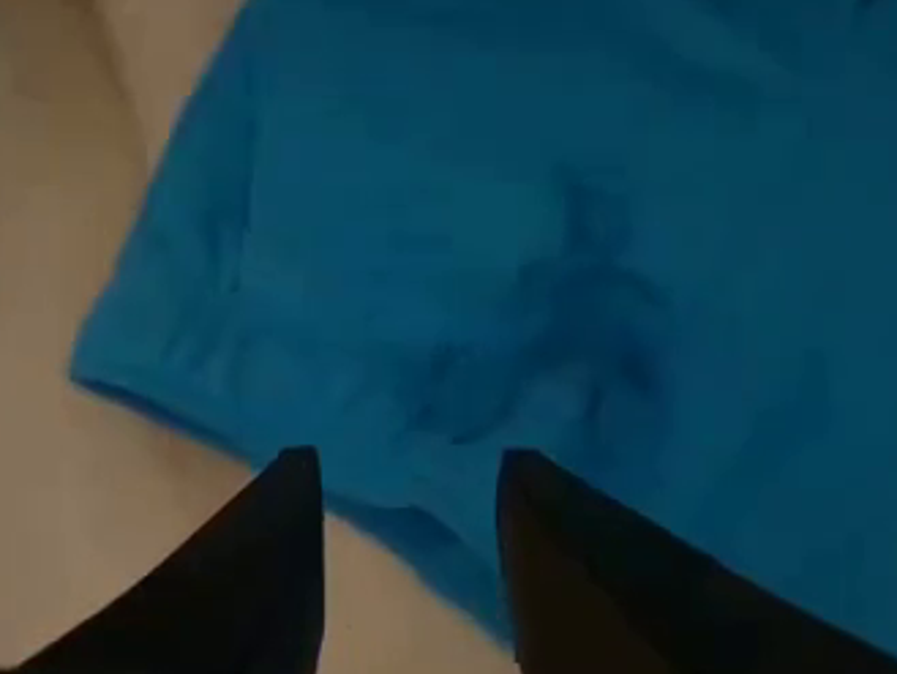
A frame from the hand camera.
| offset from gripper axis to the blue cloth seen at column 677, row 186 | right by 8 cm, then up by 1 cm |
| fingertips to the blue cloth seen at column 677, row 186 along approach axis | 13 cm |
